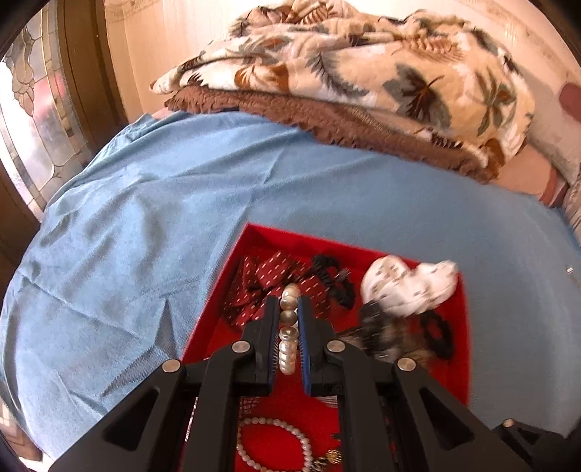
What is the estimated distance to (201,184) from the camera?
1.023ft

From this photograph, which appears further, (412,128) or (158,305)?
(412,128)

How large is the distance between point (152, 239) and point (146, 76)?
0.935m

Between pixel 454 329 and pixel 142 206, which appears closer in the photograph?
pixel 454 329

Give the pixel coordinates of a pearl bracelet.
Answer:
(289,328)

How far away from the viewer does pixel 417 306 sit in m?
0.148

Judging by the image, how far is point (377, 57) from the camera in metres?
0.301

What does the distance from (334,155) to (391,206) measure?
0.484 feet

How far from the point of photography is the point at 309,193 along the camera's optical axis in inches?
12.18

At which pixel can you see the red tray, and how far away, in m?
(224, 291), 0.190 m

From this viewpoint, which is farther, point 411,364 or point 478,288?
point 478,288

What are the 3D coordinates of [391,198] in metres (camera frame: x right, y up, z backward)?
(0.151, 0.056, -0.314)

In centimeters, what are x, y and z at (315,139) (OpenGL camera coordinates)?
(4.9, 18.6, -41.3)

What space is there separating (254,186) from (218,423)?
0.968ft

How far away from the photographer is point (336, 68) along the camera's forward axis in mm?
321

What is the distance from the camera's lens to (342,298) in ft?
0.609

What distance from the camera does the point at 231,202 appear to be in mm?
292

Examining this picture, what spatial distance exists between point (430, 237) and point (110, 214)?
46.4 centimetres

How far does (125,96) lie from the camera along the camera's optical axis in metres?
0.666
